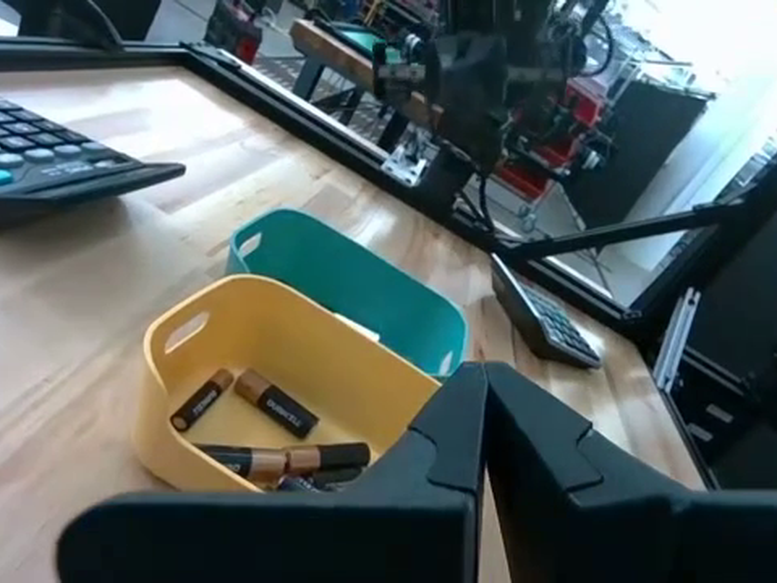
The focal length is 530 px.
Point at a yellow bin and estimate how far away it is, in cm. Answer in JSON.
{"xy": [248, 324], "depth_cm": 29.2}
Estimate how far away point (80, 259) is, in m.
0.306
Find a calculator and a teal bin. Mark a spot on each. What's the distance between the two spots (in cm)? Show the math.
Calculator: pixel (554, 339), depth: about 54.0 cm
Teal bin: pixel (287, 248), depth: about 36.9 cm
Difference across the image: about 23.8 cm
Depth difference = 54.0 - 36.9 = 17.1 cm
Total distance = sqrt(difference across the image^2 + depth difference^2) = sqrt(23.8^2 + 17.1^2) = 29.3 cm
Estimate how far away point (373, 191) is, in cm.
68.4
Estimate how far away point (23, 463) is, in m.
0.203
